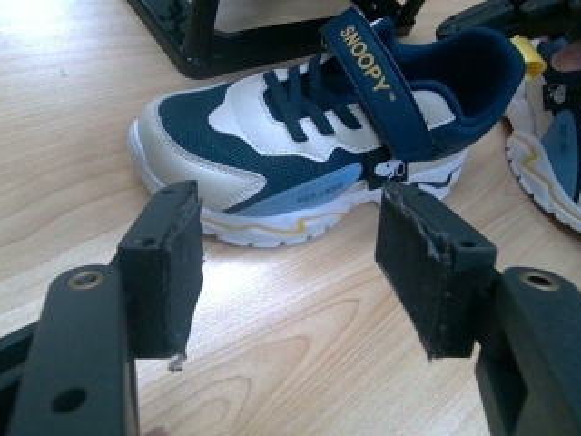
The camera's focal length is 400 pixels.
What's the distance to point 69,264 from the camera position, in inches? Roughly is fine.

7 in

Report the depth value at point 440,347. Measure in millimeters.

86 mm

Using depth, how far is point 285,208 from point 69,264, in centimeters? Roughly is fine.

11 cm

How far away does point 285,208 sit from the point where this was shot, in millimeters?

200 mm

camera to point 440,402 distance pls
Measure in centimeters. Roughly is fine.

21 cm

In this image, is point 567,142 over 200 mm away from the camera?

yes

